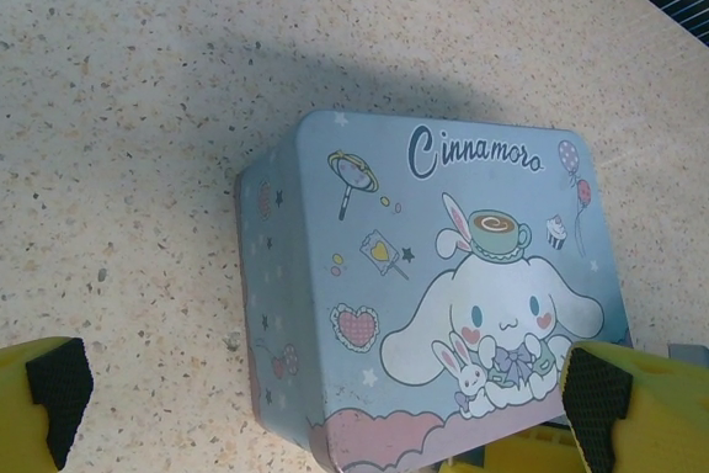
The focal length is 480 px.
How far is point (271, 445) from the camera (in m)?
0.21
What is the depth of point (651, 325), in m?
0.37
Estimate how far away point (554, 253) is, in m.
0.22
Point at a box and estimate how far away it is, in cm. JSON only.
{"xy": [428, 264], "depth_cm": 18.4}
